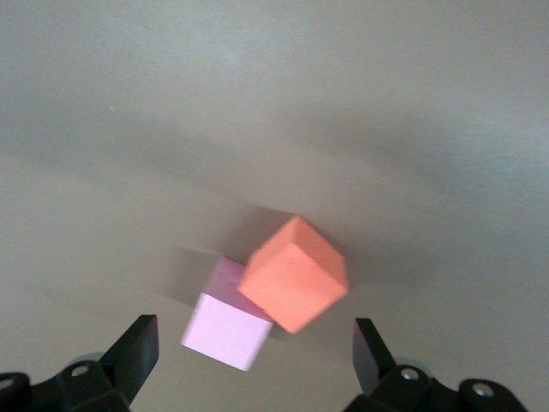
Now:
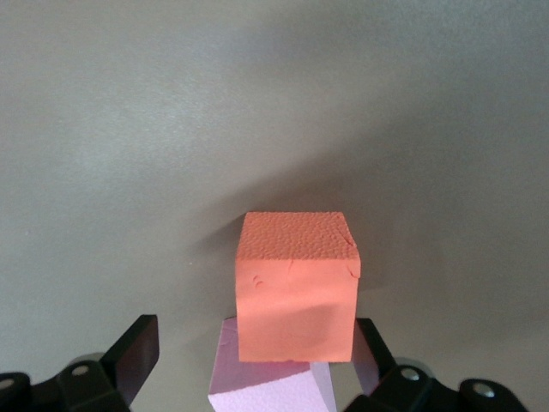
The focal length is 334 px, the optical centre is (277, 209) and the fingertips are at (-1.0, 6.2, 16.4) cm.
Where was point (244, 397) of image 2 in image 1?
[223, 309]
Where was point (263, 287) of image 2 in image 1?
[292, 266]
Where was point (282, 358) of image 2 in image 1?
[262, 306]
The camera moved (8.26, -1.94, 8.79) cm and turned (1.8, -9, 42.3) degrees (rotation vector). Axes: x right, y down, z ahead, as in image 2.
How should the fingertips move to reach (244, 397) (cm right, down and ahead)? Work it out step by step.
Same point in image 1: (223, 309)
Lens distortion: small
With the camera's turn undone = (223, 309) rotated by (-1.8, 9, -42.3) degrees = (357, 312)
Disparity in x = 357 − 244 = 113 px
Pixels from centre = 357 − 277 = 80 px
Depth = (focal length × move right − pixels from centre × move ahead) ÷ disparity = (334 × 8.26 − 80 × 8.79) ÷ 113 = (2758.84 − 703.2) ÷ 113 = 2055.64 ÷ 113 = 18.2 cm
Right of the camera ≈ -1.8 cm
Down from the camera ≈ 10.4 cm
Offset = (right, down, depth) − fingertips = (-1.8, 10.4, 18.2) − (-1.0, 6.2, 16.4) = (-0.8, 4.2, 1.8) cm
Is that point where the fingertips would close? no
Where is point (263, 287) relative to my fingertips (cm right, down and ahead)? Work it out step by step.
Same point in image 1: (292, 266)
Lens distortion: small
With the camera's turn undone = (292, 266) rotated by (-1.8, 9, -42.3) degrees = (381, 233)
Disparity in x = 381 − 263 = 118 px
Pixels from centre = 381 − 277 = 104 px
Depth = (focal length × move right − pixels from centre × move ahead) ÷ disparity = (334 × 8.26 − 104 × 8.79) ÷ 118 = (2758.84 − 914.16) ÷ 118 = 1844.68 ÷ 118 = 15.6 cm
Right of the camera = (x − centre x) × depth ÷ focal length = (263 − 277) × 15.6 ÷ 334 = -0.7 cm
Down from the camera = (y − centre y) × depth ÷ focal length = (287 − 209) × 15.6 ÷ 334 = 3.6 cm
Offset = (right, down, depth) − fingertips = (-0.7, 3.6, 15.6) − (-1.0, 6.2, 16.4) = (0.3, -2.6, -0.8) cm
Is that point where the fingertips would close? no
